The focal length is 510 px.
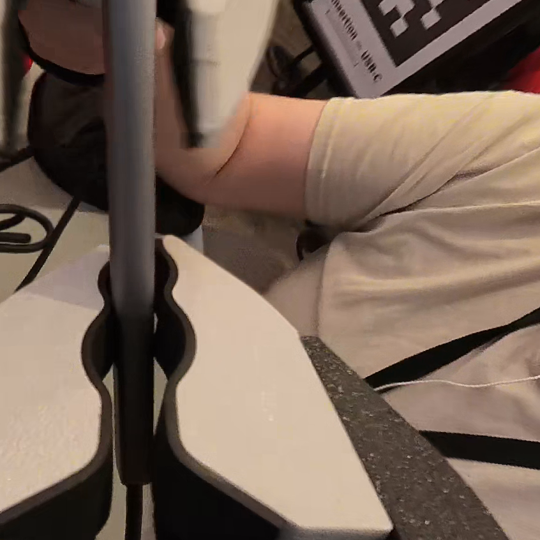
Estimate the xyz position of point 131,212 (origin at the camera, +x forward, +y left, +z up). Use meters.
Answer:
(0.091, 0.026, 0.010)

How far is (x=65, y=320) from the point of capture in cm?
9.1

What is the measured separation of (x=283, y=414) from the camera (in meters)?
0.081

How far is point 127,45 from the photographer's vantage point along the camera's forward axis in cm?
8.0

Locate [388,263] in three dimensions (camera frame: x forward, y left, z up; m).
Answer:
(0.431, -0.083, 0.003)

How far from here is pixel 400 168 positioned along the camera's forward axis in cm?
41.3

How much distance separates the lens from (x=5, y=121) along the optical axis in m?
0.082

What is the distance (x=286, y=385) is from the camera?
3.42 inches

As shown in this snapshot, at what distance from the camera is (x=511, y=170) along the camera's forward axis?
0.393 meters

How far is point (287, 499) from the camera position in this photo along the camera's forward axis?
0.069 m

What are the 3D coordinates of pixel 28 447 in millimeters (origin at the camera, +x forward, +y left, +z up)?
(66, 34, -25)

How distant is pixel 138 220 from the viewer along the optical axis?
0.303 feet
